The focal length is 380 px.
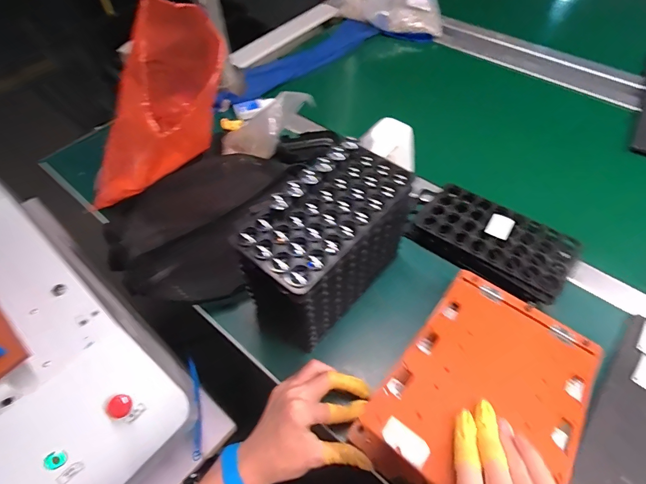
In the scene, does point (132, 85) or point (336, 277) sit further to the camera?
point (132, 85)

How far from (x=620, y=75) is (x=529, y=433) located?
794 millimetres

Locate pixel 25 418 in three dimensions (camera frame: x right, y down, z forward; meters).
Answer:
(-0.361, 0.214, 0.460)

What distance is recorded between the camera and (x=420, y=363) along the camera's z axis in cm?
37.4

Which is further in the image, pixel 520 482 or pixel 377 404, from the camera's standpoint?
pixel 377 404

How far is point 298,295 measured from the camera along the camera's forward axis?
1.142ft

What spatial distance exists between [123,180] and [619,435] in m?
0.72

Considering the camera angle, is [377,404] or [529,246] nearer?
[377,404]

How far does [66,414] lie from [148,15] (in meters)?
0.51

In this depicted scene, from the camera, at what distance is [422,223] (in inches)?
20.95

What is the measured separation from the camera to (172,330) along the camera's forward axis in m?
0.69

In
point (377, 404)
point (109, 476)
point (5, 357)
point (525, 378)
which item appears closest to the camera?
point (377, 404)

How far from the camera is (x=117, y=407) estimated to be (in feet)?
1.62

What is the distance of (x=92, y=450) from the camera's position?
48.9cm

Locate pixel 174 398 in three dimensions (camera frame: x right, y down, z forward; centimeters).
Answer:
(-21.6, 22.8, 54.9)

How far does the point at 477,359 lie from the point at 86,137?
0.74 metres

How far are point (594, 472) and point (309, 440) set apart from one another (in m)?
0.30

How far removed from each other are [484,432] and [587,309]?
27.9 cm

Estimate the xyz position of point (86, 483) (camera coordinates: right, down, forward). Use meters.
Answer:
(-0.302, 0.308, 0.484)

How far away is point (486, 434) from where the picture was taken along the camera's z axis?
0.31 meters

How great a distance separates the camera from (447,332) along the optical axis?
1.322ft

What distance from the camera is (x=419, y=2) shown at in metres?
0.92

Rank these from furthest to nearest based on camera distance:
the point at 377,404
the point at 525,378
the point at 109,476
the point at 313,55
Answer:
the point at 313,55
the point at 109,476
the point at 525,378
the point at 377,404
